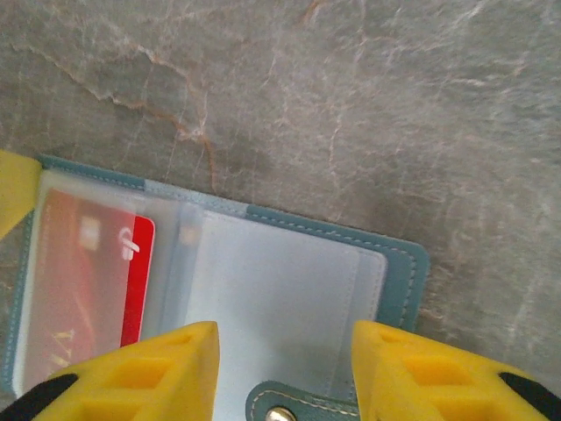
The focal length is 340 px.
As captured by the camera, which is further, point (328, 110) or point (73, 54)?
point (73, 54)

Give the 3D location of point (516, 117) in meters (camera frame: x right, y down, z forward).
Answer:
(0.063, -0.024, 0.092)

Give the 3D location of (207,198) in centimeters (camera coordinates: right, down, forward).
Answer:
(-2.7, -0.3, 12.2)

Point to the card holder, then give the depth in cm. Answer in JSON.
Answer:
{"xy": [399, 263], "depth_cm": 10.4}

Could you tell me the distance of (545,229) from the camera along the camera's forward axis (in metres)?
0.092

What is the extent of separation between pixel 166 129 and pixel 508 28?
0.111m

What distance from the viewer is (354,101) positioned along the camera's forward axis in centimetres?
10.4

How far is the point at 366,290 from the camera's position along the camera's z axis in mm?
107

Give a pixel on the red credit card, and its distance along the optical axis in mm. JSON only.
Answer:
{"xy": [137, 281], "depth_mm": 133}

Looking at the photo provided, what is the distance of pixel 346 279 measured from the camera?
109 mm

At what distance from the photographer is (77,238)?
0.141 metres

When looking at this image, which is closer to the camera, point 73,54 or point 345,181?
point 345,181

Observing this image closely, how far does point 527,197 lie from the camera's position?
9.2cm

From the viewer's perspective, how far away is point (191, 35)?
120 mm

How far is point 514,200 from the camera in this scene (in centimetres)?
9.4

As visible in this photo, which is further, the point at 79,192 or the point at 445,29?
the point at 79,192

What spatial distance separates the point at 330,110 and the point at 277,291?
0.062 m

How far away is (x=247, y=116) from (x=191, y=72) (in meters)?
0.027
